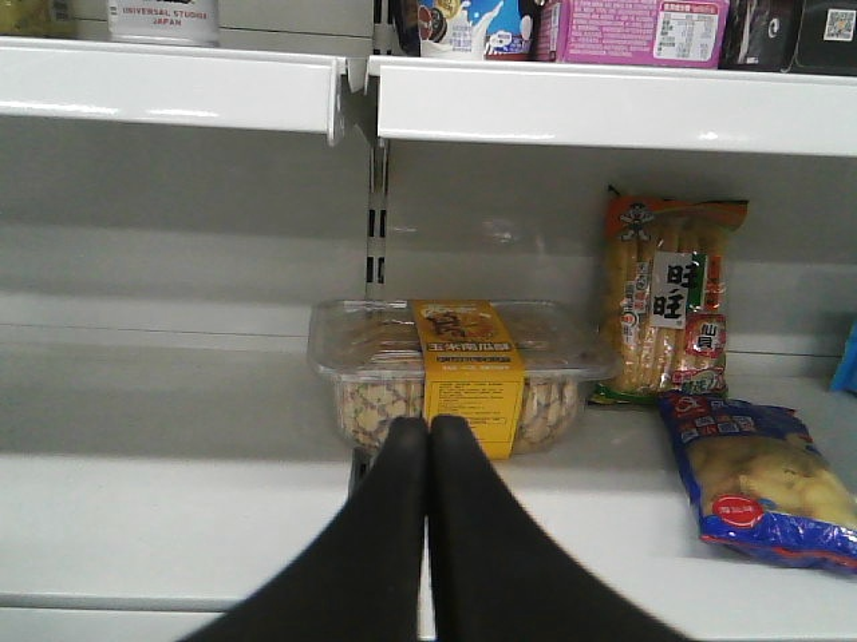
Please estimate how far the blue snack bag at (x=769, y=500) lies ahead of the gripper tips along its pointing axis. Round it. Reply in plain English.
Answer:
10 in from the fingertips.
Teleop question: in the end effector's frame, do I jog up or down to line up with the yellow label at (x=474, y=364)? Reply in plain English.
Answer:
You'd move down.
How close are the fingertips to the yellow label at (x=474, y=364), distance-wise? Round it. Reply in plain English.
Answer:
14 in, roughly.
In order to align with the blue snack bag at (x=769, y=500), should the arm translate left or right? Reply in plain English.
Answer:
That's right.
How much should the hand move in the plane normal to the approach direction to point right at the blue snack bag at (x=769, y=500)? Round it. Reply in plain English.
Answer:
Move 9 in right and 8 in down.
